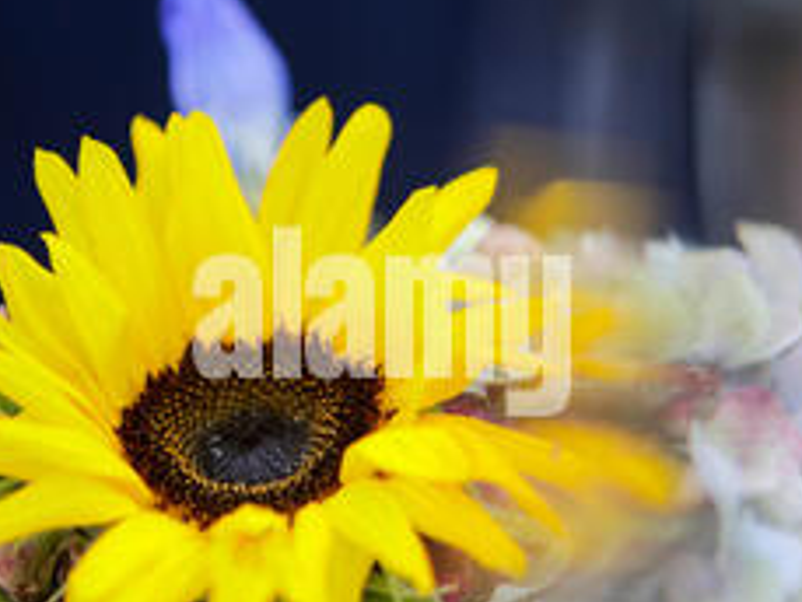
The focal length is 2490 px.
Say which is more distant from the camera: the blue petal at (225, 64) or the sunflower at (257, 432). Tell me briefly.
The blue petal sits farther back.
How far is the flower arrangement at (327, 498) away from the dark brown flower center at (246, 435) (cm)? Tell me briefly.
About 2.8 centimeters.
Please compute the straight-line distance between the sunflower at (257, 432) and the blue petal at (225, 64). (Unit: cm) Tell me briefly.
approx 10.7 centimeters
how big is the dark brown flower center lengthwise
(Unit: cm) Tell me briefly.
That's around 4.7 centimeters.
